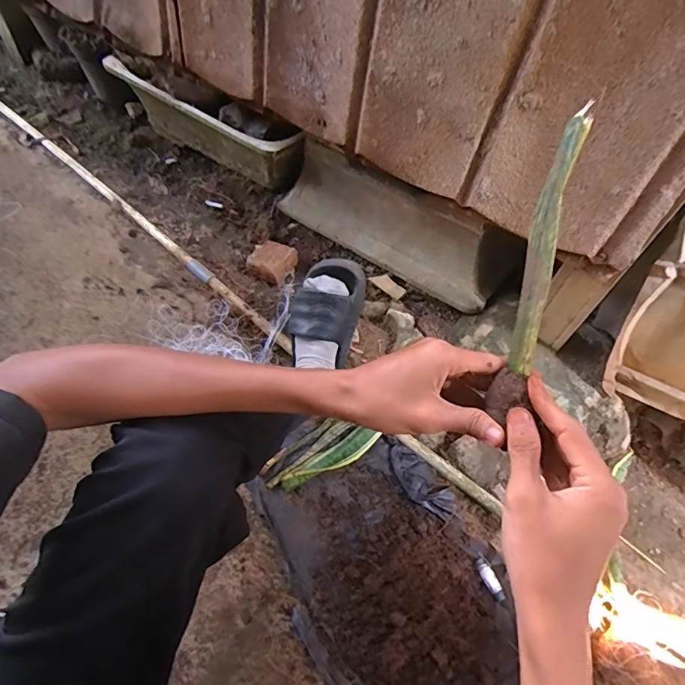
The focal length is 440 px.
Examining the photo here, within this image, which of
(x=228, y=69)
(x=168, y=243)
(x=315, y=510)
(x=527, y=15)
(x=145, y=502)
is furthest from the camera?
(x=168, y=243)

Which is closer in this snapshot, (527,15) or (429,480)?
(527,15)

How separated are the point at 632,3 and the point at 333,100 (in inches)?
15.93

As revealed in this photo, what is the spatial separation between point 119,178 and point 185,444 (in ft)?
3.719

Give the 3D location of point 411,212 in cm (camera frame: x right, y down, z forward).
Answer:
(13.8, -26.2, 89.0)

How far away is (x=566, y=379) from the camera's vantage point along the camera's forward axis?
0.778m

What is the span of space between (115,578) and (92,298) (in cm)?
79.0

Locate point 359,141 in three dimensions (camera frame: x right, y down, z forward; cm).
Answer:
(2.7, -31.9, 70.2)

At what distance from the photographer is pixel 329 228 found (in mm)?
1037

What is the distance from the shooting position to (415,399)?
308 millimetres

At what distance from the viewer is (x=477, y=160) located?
0.621m

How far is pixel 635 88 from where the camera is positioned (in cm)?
48.4

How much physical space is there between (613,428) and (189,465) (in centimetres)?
75.1

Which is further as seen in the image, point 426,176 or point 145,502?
point 426,176

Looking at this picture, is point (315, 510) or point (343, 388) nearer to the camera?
point (343, 388)

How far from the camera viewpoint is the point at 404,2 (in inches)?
21.60

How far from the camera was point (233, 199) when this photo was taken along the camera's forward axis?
112.0cm

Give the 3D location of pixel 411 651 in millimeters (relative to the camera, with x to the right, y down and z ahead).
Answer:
(91, 412, 589)

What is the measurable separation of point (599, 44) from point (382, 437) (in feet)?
2.022

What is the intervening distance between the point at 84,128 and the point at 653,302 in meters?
1.568

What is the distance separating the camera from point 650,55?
0.463m

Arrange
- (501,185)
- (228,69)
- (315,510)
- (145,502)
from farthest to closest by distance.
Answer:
1. (228,69)
2. (315,510)
3. (501,185)
4. (145,502)

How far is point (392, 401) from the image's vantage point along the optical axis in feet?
1.013
